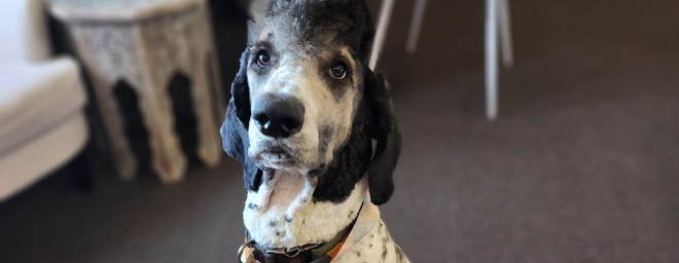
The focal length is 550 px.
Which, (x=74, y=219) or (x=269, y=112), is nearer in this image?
(x=269, y=112)

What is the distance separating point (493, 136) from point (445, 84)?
1.61ft

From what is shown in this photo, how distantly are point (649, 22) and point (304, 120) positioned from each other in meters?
3.26

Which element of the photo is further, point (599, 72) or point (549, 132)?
point (599, 72)

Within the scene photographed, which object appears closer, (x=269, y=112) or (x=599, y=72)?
(x=269, y=112)

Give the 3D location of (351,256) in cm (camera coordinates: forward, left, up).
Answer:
(73, -2, -17)

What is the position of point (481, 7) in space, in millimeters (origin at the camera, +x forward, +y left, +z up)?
(3484, -899, 782)

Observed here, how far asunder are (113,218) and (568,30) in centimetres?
259

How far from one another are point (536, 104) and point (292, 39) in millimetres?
1994

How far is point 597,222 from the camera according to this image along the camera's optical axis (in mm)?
1691

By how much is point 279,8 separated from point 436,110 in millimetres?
1785

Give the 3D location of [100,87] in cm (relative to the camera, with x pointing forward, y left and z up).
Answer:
(169, 73, 13)

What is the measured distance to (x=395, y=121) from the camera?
693mm

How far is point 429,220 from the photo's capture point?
171cm

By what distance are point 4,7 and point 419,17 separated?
205 cm

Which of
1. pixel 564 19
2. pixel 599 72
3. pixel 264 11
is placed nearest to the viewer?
pixel 264 11

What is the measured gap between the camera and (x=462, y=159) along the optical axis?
6.59ft

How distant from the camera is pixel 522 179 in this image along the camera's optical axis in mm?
1897

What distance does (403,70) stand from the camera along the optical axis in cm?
270

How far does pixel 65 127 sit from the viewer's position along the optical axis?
64.0 inches

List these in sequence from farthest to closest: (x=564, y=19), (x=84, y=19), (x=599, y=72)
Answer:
(x=564, y=19) → (x=599, y=72) → (x=84, y=19)

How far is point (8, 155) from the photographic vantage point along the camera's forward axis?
4.76 feet

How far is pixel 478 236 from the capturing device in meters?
1.63
